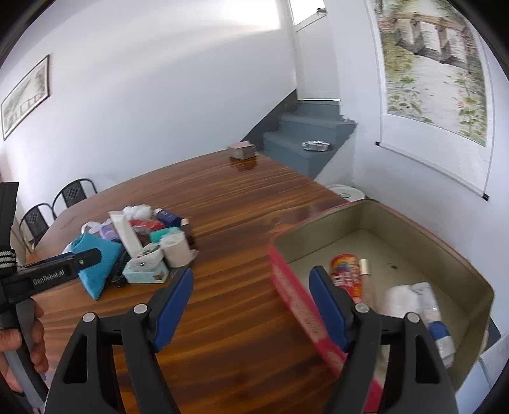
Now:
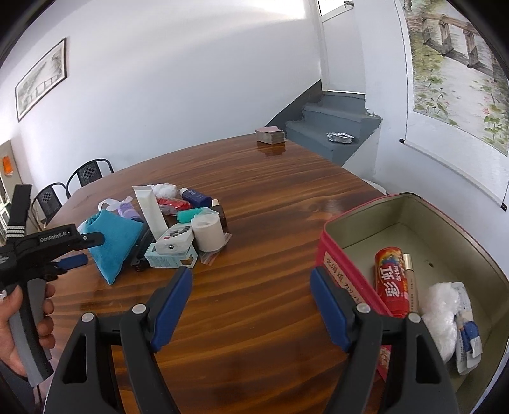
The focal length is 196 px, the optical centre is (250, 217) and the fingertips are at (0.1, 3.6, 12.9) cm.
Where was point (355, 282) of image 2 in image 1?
[299, 292]
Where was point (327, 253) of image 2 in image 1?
[275, 266]
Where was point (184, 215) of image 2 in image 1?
[156, 235]
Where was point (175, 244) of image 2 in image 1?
[146, 262]
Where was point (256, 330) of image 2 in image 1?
[219, 334]
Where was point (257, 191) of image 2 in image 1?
[226, 208]
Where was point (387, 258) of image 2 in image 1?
[339, 265]
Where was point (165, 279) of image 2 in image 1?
[144, 292]
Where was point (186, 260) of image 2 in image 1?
[158, 275]
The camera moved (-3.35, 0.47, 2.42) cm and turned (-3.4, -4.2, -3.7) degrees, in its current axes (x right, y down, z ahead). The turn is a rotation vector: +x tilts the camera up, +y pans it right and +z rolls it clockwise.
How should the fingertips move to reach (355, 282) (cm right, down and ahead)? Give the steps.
Match in image 1: (299, 292)
Lens distortion: too large to triangulate
Depth by eye ≈ 13.3 cm
Right of the camera ≈ 8.3 cm
Down from the camera ≈ 5.2 cm
Offset = (right, down, depth) - fingertips = (8.3, 5.2, 13.3) - (0.1, 3.6, 12.9) = (8.2, 1.6, 0.4) cm
If I closed now, would that point be between the fingertips? no
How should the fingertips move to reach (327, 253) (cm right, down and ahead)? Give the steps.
Match in image 1: (275, 266)
Lens distortion: too large to triangulate
Depth by eye ≈ 17.1 cm
Right of the camera ≈ 7.2 cm
Down from the camera ≈ 3.4 cm
Offset = (right, down, depth) - fingertips = (7.2, 3.4, 17.1) - (0.1, 3.6, 12.9) = (7.1, -0.2, 4.2) cm
If I closed now, would that point be between the fingertips? no
